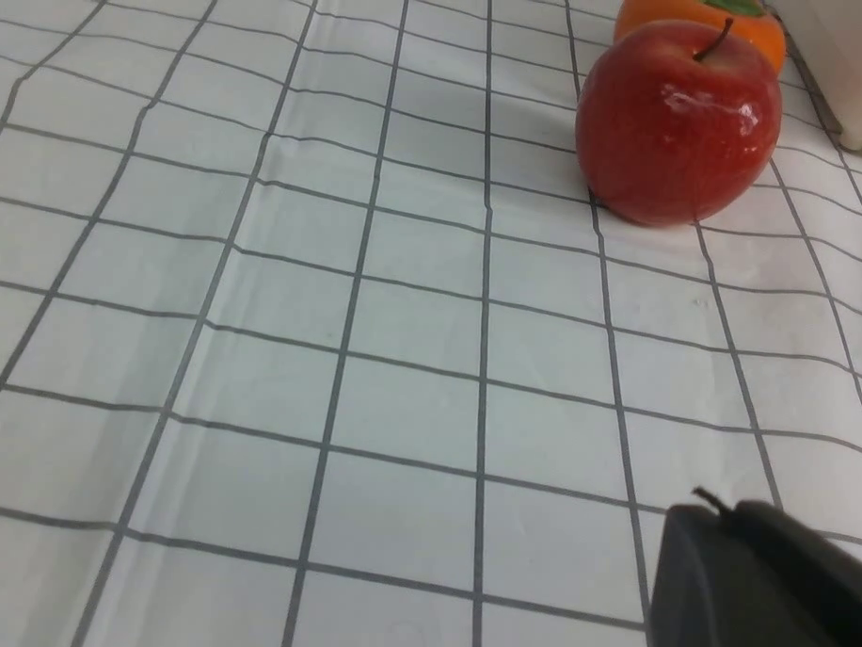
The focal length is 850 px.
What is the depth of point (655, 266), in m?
0.330
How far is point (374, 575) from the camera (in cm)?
21.1
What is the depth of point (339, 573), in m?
0.209
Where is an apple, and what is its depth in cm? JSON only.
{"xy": [676, 123], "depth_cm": 29.3}
